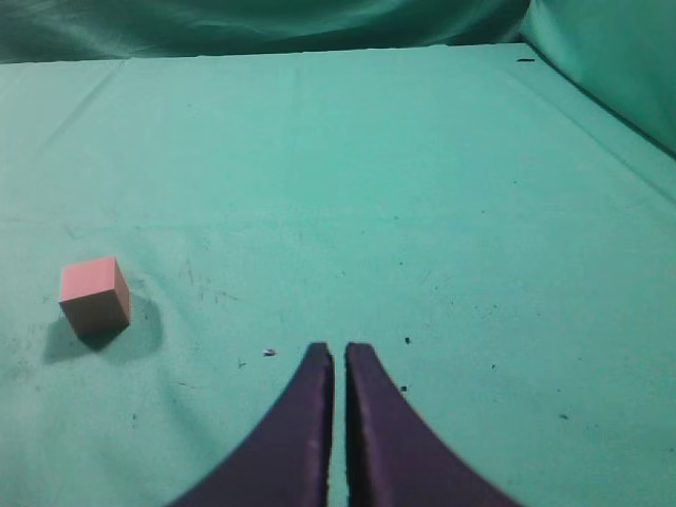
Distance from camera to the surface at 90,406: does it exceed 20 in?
no

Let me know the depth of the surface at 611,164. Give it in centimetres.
about 45.7 cm

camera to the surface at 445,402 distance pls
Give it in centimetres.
about 27.1 cm

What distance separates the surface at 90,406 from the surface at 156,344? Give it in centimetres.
about 4.8 cm

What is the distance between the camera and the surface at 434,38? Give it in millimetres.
about 732 mm

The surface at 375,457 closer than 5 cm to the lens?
no

